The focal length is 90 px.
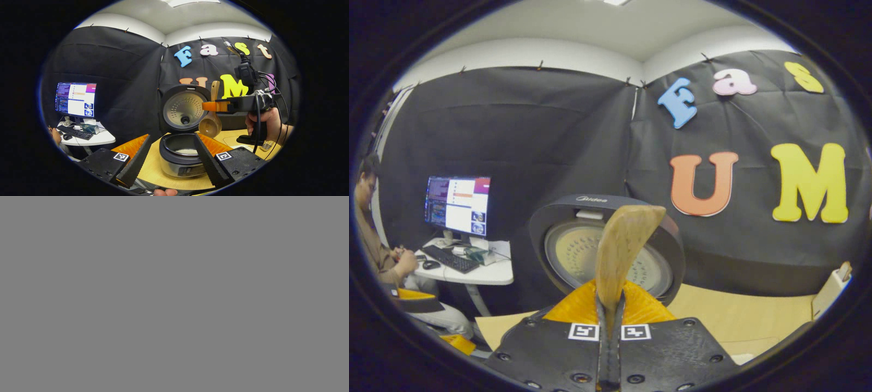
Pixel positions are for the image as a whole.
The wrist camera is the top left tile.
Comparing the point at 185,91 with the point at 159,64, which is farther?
the point at 159,64

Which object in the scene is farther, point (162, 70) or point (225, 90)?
point (162, 70)

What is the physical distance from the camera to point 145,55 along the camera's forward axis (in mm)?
896

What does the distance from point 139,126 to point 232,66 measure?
120.7cm

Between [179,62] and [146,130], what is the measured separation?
40.24 inches

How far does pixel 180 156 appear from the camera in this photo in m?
0.194

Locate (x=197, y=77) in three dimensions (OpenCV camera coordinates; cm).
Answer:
(25.3, -26.7, 87.9)

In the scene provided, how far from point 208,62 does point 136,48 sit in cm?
84.3

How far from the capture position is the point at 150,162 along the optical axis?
10.12 inches

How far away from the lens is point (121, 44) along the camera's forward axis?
0.612m

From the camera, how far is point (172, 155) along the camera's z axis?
0.202 metres

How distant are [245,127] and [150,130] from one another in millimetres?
1024

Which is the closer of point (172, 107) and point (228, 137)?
point (172, 107)

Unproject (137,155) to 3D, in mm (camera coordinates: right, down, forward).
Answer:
(-42, 74, 72)

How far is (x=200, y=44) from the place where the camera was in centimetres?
85.7

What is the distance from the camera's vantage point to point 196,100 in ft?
1.096

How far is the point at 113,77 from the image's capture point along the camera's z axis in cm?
66.7
